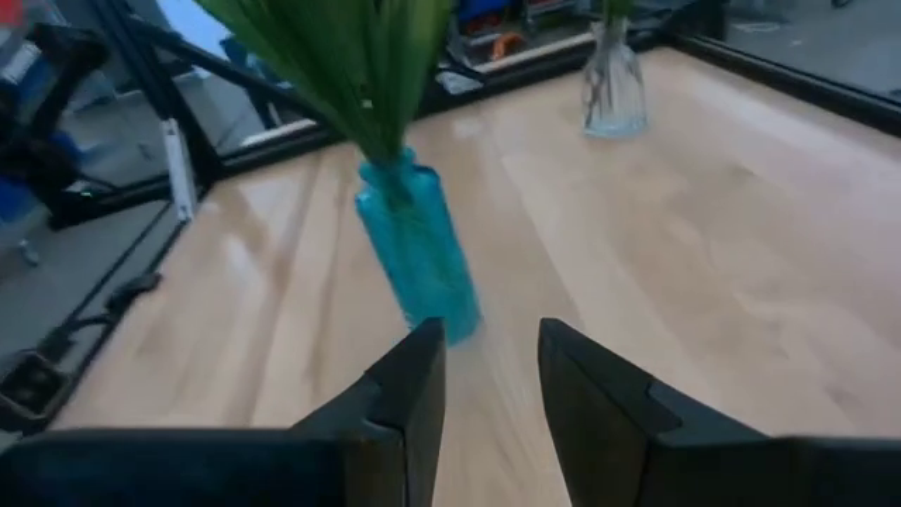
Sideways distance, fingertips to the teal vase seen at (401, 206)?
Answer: The horizontal offset in the image from the tool tip to the teal vase seen at (401, 206) is 39 mm to the left.
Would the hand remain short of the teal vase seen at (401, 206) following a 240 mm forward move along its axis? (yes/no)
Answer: No
